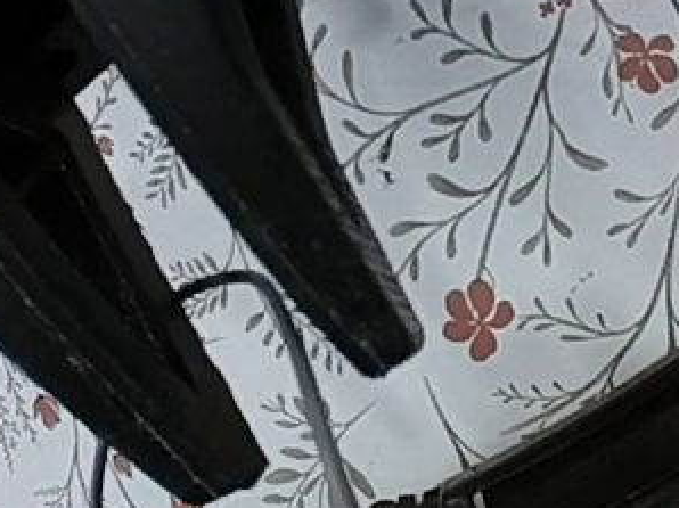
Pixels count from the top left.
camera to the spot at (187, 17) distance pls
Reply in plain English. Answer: The spot at (187, 17) sits 6.8 cm from the camera.
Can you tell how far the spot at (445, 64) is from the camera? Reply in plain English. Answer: The spot at (445, 64) has a depth from the camera of 18.9 cm.
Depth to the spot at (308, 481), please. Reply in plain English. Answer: The range from the camera to the spot at (308, 481) is 20.9 cm.
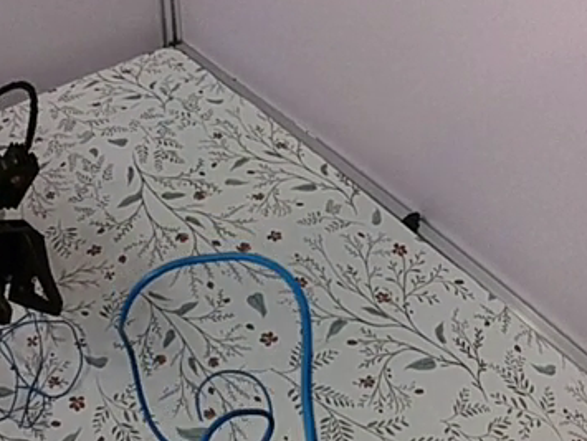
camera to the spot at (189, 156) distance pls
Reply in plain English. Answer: The spot at (189, 156) sits 76.0 cm from the camera.
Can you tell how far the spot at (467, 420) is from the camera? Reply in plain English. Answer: The spot at (467, 420) has a depth from the camera of 49.5 cm.
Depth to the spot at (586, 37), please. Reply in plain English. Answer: The range from the camera to the spot at (586, 37) is 42.4 cm.
